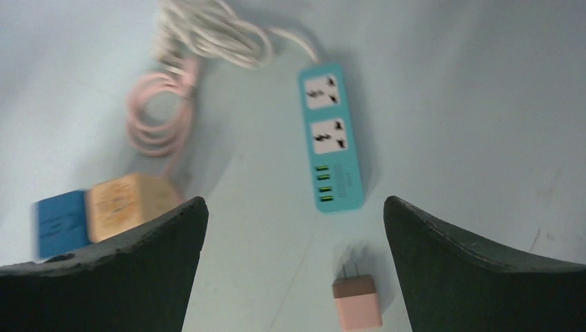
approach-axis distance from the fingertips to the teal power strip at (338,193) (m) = 0.086
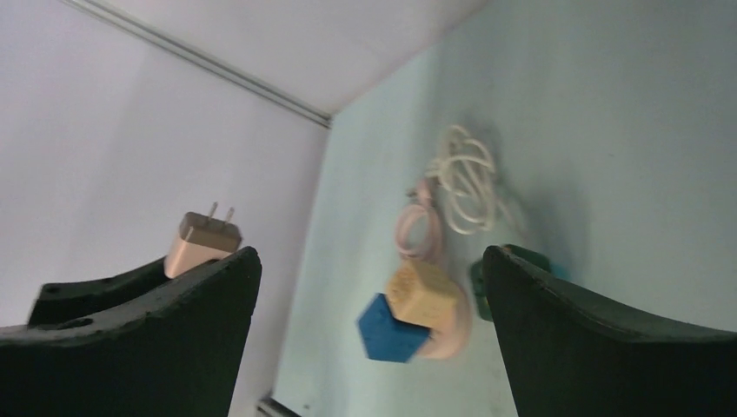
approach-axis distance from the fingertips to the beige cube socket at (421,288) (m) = 0.108
